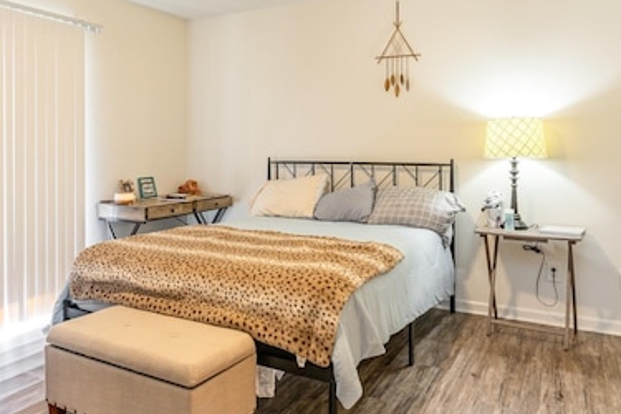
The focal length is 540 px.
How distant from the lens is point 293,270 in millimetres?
2390

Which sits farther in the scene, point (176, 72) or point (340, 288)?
point (176, 72)

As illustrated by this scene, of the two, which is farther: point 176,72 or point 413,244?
point 176,72

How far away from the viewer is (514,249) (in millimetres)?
3953

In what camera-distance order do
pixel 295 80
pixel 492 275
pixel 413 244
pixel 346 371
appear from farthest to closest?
pixel 295 80, pixel 492 275, pixel 413 244, pixel 346 371

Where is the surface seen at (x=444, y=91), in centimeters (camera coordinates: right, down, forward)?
(101, -88, 408)

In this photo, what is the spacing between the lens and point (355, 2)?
4.31 m

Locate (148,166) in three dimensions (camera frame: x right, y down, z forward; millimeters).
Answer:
(-1470, -371, 4742)

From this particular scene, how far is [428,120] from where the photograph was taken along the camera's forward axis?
4.17 m

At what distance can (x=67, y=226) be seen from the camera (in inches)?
157

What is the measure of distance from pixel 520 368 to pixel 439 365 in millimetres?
441

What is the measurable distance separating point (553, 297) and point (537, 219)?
54cm

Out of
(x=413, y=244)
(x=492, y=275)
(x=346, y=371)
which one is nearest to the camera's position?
(x=346, y=371)

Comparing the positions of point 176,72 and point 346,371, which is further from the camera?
point 176,72

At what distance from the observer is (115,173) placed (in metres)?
4.40

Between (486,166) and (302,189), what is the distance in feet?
4.50

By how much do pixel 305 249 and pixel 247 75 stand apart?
2560 millimetres

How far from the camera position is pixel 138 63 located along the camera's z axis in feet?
14.9

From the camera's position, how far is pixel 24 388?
9.19 feet

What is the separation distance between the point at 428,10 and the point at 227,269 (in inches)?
108

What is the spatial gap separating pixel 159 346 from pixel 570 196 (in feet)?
9.70

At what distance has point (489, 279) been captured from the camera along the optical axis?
13.0 ft

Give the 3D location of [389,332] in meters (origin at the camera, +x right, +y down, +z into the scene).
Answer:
(0.37, 0.58, 2.65)
